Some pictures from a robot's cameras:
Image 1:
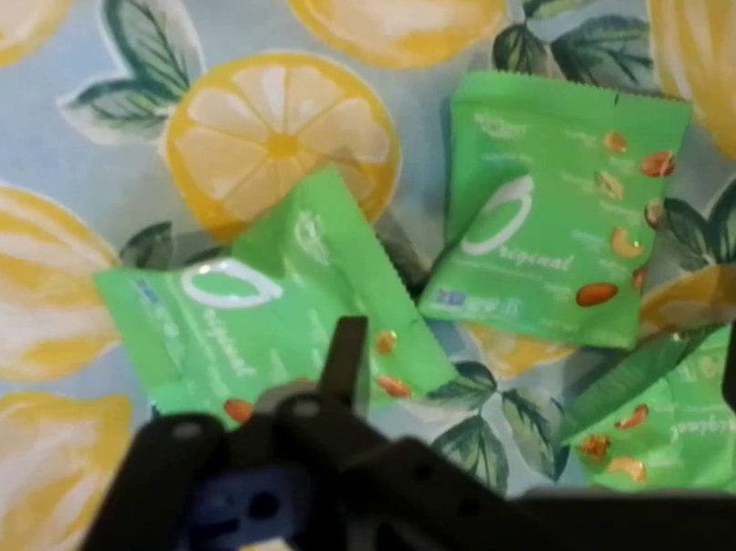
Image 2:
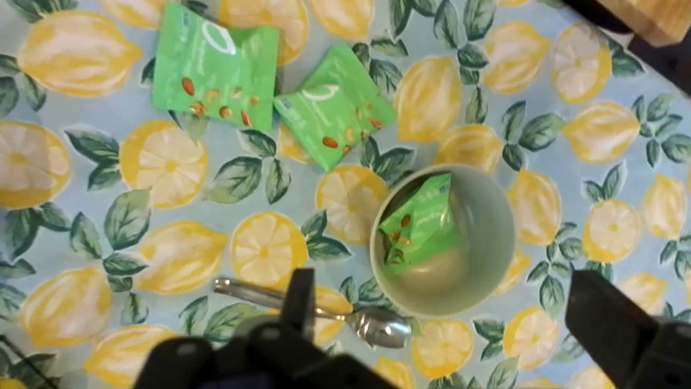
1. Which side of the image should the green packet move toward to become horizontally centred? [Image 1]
left
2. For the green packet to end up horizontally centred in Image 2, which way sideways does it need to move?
right
